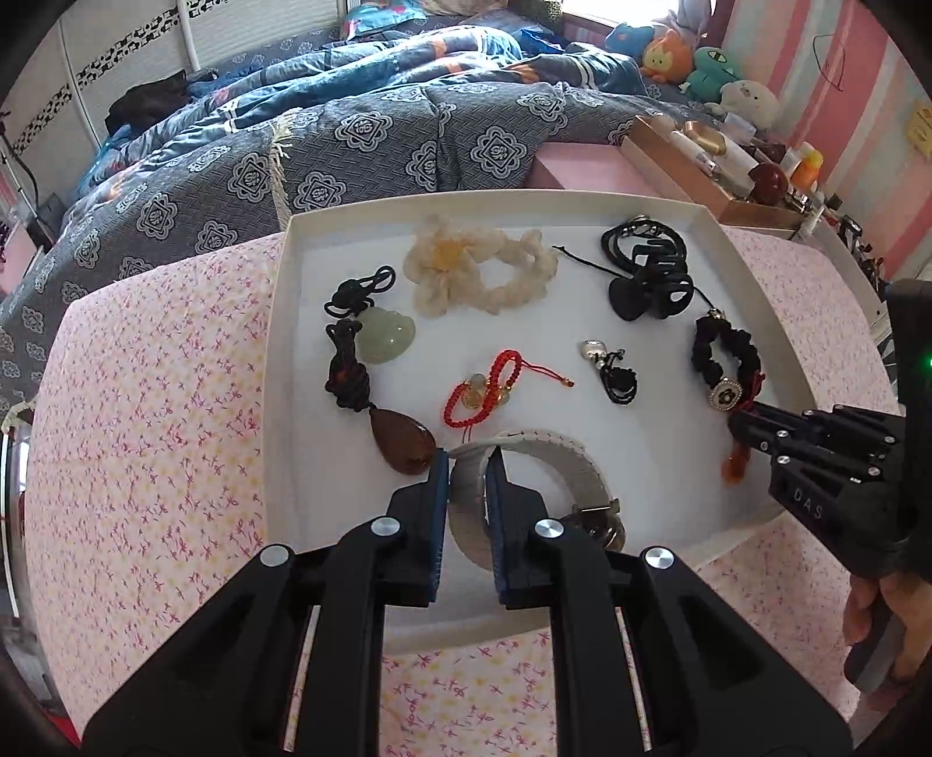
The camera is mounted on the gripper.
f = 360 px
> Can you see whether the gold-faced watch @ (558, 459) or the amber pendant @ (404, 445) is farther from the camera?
I think the amber pendant.
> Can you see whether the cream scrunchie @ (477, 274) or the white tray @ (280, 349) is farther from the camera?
I think the cream scrunchie.
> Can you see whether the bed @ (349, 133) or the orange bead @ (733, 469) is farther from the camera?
I think the bed.
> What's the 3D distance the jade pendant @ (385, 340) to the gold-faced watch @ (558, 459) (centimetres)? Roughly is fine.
The distance is about 11 centimetres.
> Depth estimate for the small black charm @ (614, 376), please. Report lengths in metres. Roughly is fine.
0.18 metres or so.
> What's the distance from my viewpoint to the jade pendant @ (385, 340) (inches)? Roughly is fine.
Roughly 7 inches.
